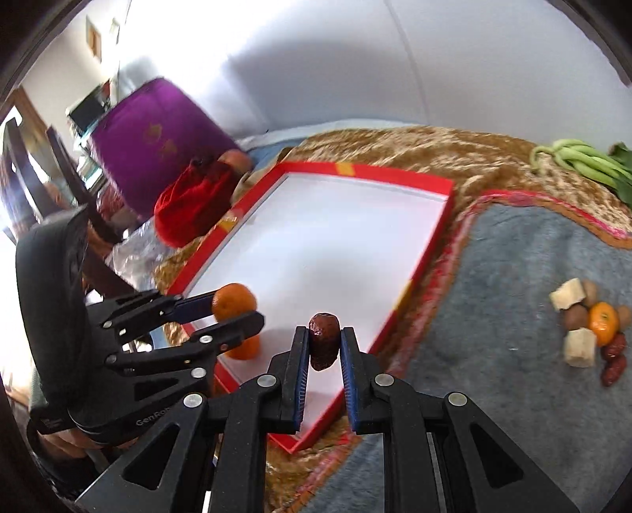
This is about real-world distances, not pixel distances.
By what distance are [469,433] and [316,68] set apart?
483mm

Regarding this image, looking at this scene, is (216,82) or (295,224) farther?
(216,82)

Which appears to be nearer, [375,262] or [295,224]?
[375,262]

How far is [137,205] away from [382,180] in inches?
19.90

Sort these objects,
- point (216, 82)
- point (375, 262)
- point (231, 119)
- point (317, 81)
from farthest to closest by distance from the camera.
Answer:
point (231, 119), point (216, 82), point (317, 81), point (375, 262)

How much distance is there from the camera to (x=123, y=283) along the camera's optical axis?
360mm

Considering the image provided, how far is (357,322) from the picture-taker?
188 millimetres

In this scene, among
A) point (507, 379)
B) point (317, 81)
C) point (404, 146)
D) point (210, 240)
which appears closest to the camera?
point (507, 379)

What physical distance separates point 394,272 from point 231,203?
0.283 m

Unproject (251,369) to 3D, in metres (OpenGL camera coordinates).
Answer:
(-0.064, -0.090, -0.201)

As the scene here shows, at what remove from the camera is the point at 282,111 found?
0.461 metres

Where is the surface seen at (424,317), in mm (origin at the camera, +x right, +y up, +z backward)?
(74, -34, -164)

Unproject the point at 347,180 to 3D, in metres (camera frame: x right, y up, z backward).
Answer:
(0.031, 0.112, -0.286)

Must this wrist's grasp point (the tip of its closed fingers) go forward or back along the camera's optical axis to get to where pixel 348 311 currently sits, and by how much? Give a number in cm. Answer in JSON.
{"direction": "forward", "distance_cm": 6.7}

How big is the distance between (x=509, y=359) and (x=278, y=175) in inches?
14.39

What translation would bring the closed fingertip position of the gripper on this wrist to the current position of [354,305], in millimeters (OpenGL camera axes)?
(25, 8, -68)

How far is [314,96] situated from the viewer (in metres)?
0.379

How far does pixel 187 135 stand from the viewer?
388 mm

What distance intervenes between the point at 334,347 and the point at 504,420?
12.7cm

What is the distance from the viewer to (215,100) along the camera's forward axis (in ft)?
1.768

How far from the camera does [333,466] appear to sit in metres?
0.122

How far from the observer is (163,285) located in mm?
303

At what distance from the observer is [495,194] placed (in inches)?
7.16

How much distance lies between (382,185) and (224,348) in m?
0.227

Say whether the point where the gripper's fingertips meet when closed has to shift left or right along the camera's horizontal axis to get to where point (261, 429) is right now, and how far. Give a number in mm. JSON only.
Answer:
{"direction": "left", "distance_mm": 19}

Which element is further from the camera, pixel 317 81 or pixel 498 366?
pixel 317 81

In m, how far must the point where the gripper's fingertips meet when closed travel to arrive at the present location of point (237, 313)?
0.069
